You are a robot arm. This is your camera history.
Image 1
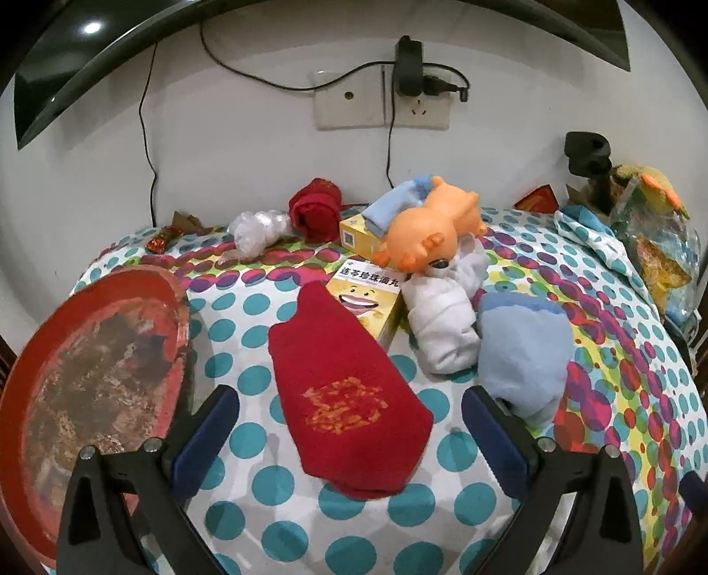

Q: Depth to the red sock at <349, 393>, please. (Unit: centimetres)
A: Approx. 11 cm
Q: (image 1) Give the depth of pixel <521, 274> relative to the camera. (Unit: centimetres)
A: Approx. 24 cm
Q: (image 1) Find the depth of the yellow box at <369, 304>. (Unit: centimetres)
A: Approx. 18 cm
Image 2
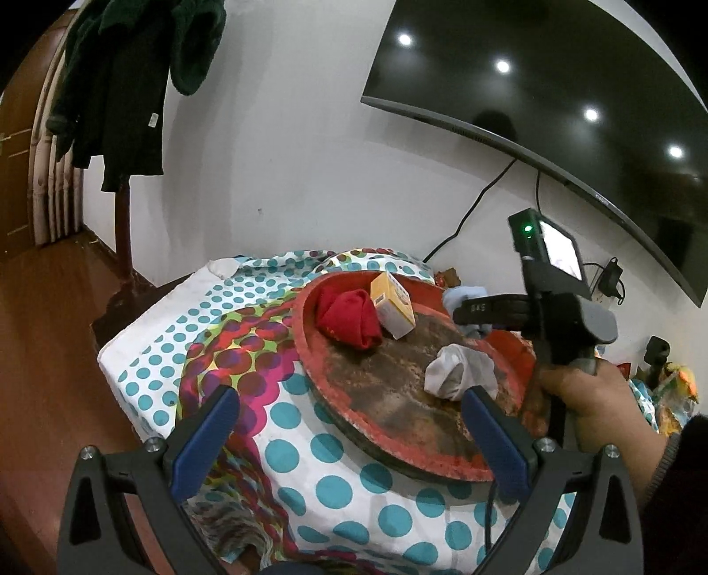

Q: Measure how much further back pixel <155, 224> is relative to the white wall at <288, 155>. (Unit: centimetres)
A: Approx. 30 cm
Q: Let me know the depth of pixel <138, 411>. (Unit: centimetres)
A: Approx. 27 cm
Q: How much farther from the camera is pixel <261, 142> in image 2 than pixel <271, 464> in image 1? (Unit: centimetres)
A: 47 cm
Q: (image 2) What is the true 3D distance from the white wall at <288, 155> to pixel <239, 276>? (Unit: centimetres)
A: Approx. 33 cm
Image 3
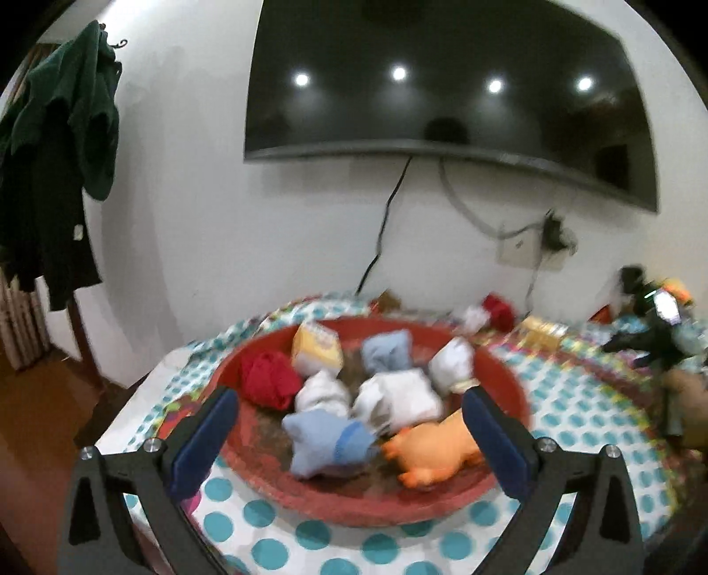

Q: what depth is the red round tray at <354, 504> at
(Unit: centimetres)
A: Approx. 16 cm
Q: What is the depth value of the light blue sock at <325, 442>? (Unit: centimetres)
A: Approx. 17 cm
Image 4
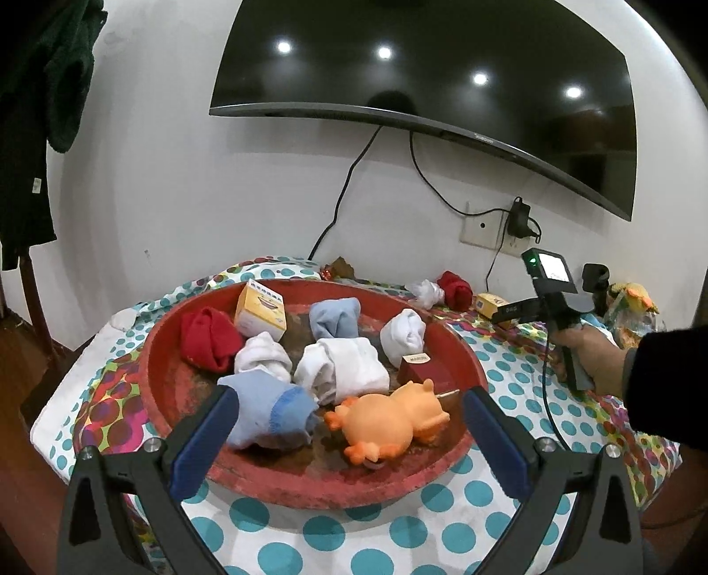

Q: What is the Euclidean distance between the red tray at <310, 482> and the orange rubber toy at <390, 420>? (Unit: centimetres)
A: Approx. 7 cm
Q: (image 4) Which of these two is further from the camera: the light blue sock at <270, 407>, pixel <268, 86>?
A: Pixel <268, 86>
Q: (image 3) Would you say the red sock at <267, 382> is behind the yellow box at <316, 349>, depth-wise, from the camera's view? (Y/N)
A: N
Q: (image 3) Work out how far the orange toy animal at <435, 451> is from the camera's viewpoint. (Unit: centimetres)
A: Approx. 17 cm
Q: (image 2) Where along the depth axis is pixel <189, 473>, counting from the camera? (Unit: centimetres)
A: Approx. 6 cm
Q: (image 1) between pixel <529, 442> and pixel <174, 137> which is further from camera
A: Pixel <174, 137>
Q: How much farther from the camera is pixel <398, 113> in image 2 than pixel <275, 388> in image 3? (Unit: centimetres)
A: 17 cm
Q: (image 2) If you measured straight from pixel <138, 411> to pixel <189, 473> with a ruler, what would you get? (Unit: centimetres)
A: Approx. 33 cm
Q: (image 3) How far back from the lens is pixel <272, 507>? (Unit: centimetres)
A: Approx. 15 cm
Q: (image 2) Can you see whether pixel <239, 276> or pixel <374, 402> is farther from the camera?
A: Pixel <239, 276>
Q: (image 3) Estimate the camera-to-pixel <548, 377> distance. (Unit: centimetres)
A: Approx. 30 cm
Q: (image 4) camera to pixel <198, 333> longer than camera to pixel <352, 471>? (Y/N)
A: Y
